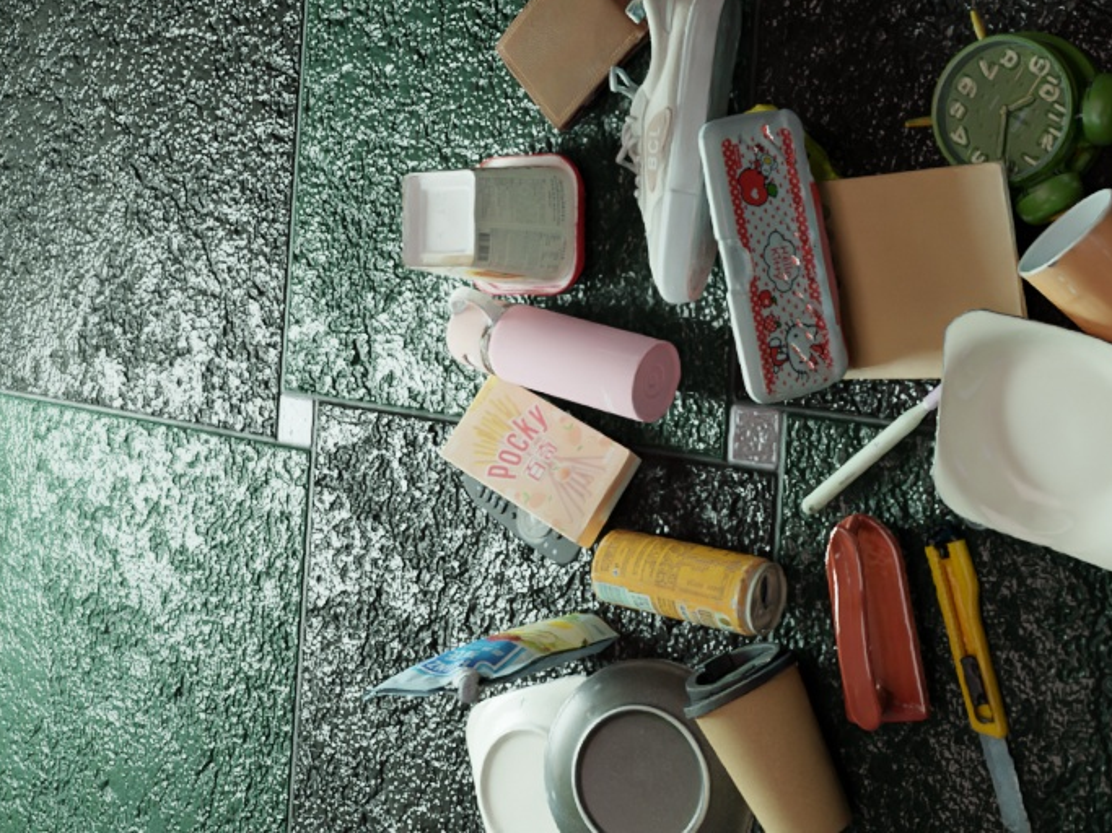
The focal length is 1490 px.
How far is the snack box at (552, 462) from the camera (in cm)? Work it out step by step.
Edges: (464, 414), (615, 506)
Actual size across the view ≈ 14.4 cm
Apparent size = √((615 - 464)² + (506 - 414)²) = 177 px
Distance from the camera = focal length · actual size / apparent size = 1490 · 14.4 / 177 = 121.2 cm
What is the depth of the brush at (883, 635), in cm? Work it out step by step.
Edges: (857, 513), (890, 723)
Actual size across the view ≈ 15.0 cm
Apparent size = √((890 - 857)² + (723 - 513)²) = 213 px
Distance from the camera = focal length · actual size / apparent size = 1490 · 15.0 / 213 = 104.9 cm
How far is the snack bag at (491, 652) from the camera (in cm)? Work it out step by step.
Edges: (369, 698), (585, 613)
Actual size across the view ≈ 17.9 cm
Apparent size = √((585 - 369)² + (698 - 613)²) = 232 px
Distance from the camera = focal length · actual size / apparent size = 1490 · 17.9 / 232 = 115.0 cm
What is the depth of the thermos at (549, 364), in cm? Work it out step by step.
Edges: (447, 324), (678, 386)
Actual size across the view ≈ 19.2 cm
Apparent size = √((678 - 447)² + (386 - 324)²) = 239 px
Distance from the camera = focal length · actual size / apparent size = 1490 · 19.2 / 239 = 119.7 cm
